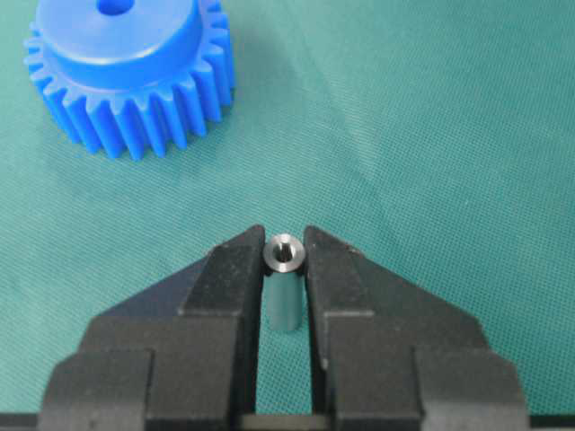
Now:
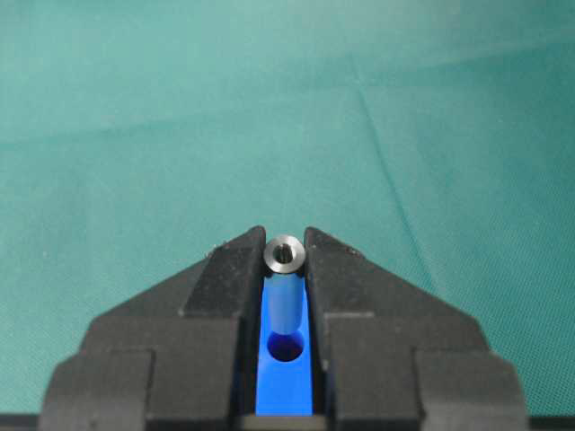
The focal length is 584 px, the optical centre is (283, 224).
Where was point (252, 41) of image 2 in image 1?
out of view
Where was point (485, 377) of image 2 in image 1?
on the gripper
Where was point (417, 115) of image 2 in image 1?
out of view
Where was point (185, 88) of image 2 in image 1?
out of view
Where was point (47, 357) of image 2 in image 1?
out of view
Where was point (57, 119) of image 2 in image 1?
out of view
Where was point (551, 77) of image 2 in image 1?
out of view
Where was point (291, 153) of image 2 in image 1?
out of view
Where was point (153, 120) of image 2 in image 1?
out of view
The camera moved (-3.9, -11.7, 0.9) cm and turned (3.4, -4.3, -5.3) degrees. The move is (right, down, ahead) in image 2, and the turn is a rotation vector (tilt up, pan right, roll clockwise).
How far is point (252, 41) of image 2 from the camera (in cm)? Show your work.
Same point in image 1: out of view, so can't triangulate
Estimated depth ~ 36.9 cm
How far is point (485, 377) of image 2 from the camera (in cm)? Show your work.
Same point in image 1: it moves with the camera, so can't triangulate
Estimated depth ~ 8.0 cm
